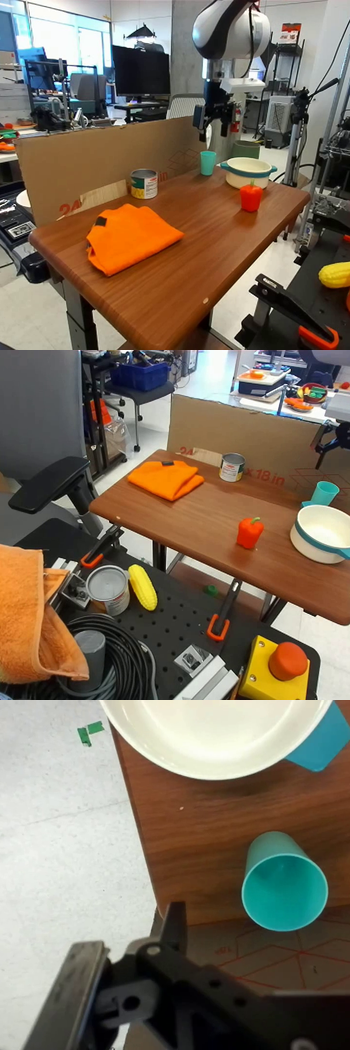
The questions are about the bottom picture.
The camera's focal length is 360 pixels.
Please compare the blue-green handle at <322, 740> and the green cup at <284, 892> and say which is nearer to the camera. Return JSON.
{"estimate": "blue-green handle"}
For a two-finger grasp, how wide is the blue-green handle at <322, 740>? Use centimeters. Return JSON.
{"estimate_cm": 1.8}
